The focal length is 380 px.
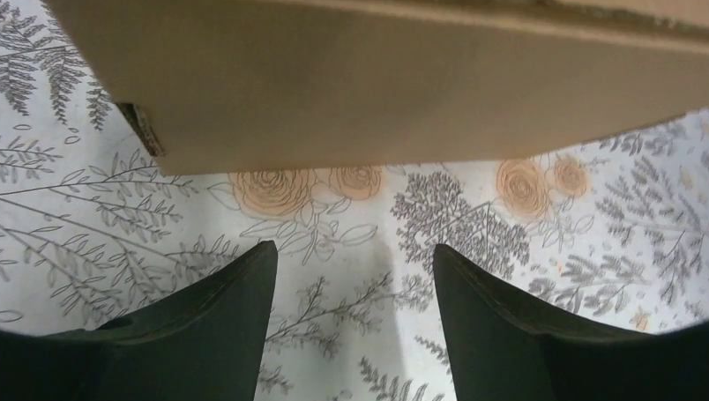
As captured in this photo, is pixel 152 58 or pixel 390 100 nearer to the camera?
pixel 152 58

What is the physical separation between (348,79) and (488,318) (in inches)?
2.72

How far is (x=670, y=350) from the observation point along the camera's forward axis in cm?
4.0

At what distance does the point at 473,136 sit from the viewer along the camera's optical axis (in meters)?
0.165

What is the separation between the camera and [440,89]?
112mm

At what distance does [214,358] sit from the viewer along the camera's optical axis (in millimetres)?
89

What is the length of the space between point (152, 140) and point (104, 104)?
62mm

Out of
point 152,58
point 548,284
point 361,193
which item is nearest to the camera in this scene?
point 152,58

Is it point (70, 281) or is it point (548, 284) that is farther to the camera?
point (548, 284)

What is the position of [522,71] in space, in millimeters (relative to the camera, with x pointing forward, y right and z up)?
(105, 47, 36)

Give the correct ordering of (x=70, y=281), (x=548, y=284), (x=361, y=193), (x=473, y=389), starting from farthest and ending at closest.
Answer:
(x=548, y=284) → (x=361, y=193) → (x=70, y=281) → (x=473, y=389)

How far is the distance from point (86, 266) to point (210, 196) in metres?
0.052

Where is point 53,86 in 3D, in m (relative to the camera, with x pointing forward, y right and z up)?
(0.158, -0.124, 0.047)

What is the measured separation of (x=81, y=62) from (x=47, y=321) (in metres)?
0.107

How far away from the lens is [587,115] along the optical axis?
0.152m

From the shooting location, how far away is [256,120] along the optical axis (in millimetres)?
117

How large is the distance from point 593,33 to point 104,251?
0.574 ft

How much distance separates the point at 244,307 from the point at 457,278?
65 mm

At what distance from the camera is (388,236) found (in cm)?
18.7

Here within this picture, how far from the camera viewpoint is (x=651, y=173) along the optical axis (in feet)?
0.885

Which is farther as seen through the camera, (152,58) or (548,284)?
(548,284)

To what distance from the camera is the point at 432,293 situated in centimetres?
18.5

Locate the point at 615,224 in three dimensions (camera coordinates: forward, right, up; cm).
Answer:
(24.2, 17.1, -1.6)
